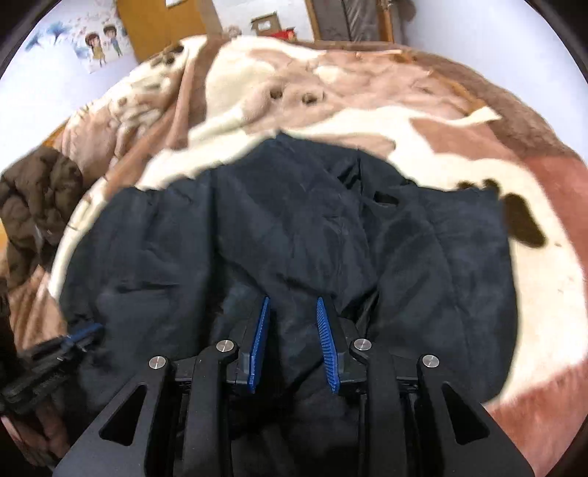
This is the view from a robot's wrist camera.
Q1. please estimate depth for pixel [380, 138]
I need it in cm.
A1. about 27.3 cm

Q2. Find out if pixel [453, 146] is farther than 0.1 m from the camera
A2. yes

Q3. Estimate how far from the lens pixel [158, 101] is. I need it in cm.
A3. about 43.4 cm

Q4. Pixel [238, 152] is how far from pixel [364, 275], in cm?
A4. about 32.2 cm

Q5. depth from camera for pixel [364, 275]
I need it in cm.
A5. about 11.0 cm

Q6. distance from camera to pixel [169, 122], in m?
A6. about 0.464 m

